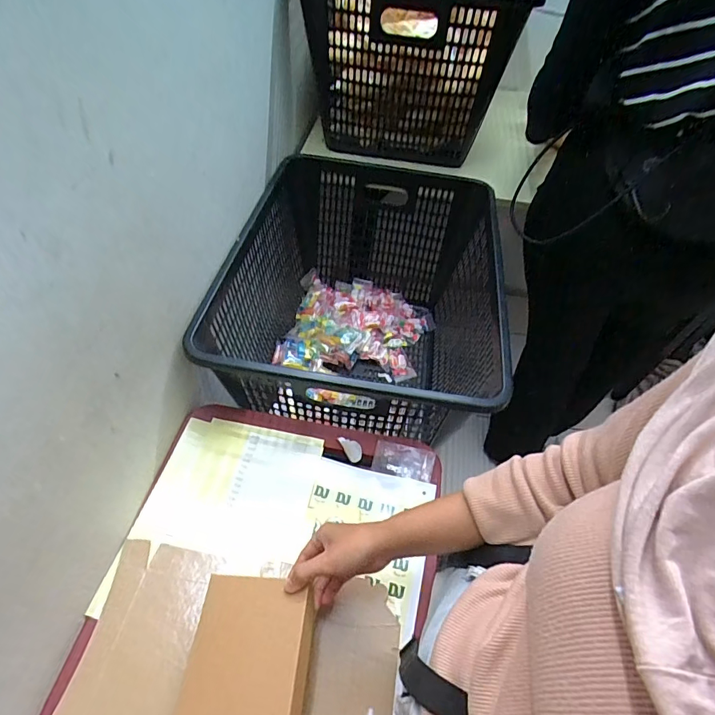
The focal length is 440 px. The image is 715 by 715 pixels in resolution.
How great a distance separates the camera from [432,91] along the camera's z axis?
2.772ft

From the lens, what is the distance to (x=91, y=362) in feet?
1.342

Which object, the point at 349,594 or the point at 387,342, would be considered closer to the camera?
the point at 349,594

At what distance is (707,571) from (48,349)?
437 millimetres

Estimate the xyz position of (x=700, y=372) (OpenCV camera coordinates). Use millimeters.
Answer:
(174, 8, 223)

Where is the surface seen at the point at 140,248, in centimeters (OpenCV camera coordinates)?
(-22.8, -11.5, 46.2)

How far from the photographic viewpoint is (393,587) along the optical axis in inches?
20.43

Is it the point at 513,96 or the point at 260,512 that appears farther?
the point at 513,96

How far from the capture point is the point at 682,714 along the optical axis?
5.75 inches

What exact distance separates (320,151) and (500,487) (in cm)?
82.0

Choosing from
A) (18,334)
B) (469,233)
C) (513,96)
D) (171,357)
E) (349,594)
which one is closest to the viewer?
(18,334)

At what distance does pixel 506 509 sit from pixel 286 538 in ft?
0.953

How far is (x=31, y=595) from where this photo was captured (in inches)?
15.10

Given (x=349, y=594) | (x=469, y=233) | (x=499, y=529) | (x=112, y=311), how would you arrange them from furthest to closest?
(x=469, y=233)
(x=349, y=594)
(x=112, y=311)
(x=499, y=529)

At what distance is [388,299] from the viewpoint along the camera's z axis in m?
1.056

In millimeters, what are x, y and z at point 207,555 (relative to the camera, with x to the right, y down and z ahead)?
(-180, 238, 528)

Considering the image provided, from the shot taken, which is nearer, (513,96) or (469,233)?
(469,233)

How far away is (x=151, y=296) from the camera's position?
494mm

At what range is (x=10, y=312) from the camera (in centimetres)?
31.0

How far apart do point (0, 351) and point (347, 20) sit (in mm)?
803

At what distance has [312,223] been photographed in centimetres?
102.9

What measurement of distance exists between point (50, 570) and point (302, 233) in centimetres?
81.3

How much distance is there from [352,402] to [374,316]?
41.6cm
